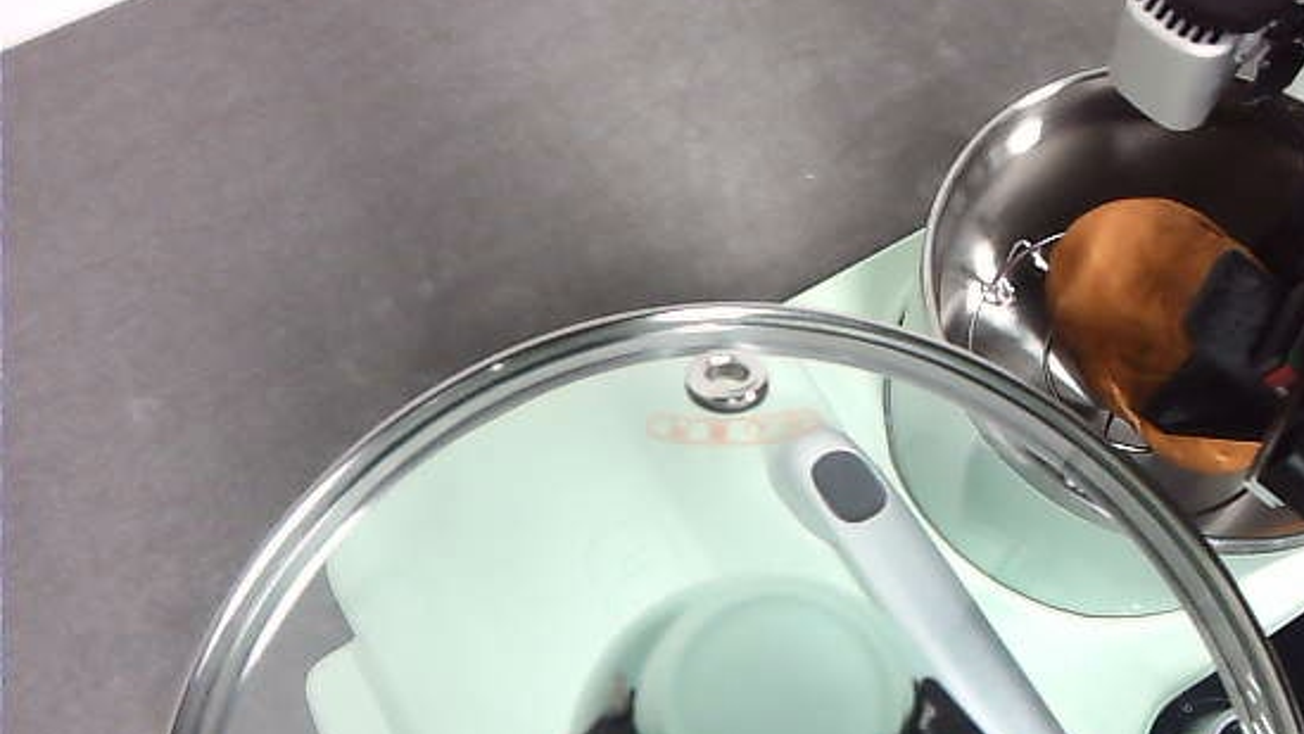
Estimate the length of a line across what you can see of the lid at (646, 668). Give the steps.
Real span ≈ 15.3 cm
Opposite edges: (195, 668), (1271, 668)
Span in the image = 1271 − 195 = 1076 px
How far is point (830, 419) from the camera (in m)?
0.364
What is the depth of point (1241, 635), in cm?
16.2
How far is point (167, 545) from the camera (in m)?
0.413
